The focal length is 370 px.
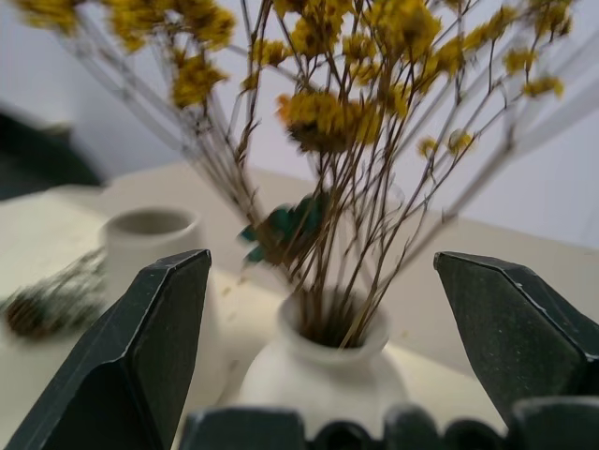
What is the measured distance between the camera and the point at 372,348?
0.167m

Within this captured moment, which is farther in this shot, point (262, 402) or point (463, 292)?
point (262, 402)

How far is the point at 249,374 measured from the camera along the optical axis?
0.189 meters

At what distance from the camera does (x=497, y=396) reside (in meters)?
0.078

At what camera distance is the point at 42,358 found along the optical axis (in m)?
0.311

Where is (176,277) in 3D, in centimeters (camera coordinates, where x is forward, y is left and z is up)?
(7.6, 2.5, -1.1)

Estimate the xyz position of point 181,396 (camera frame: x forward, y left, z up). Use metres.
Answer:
(0.076, 0.024, -0.036)

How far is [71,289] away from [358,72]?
0.349m

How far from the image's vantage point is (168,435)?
6.7cm

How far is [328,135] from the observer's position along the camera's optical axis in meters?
0.143

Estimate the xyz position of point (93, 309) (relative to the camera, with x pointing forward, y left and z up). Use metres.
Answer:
(0.341, 0.188, -0.079)

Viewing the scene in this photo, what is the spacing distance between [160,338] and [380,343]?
12.6 cm

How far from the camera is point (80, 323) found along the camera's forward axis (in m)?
0.331

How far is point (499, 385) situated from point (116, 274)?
0.204 m

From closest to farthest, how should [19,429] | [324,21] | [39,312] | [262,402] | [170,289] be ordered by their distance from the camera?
[19,429] → [170,289] → [324,21] → [262,402] → [39,312]

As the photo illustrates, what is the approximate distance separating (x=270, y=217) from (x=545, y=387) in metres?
0.113

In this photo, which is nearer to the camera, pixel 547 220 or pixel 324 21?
pixel 324 21

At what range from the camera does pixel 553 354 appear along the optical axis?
0.062 m

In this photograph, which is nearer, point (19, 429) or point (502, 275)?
point (19, 429)

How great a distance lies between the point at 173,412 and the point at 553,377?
0.069 meters

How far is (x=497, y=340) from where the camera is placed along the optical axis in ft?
0.252

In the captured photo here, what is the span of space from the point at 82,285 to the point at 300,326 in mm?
297

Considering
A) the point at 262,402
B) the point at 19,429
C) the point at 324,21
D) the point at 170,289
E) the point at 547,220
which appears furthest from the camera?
the point at 547,220
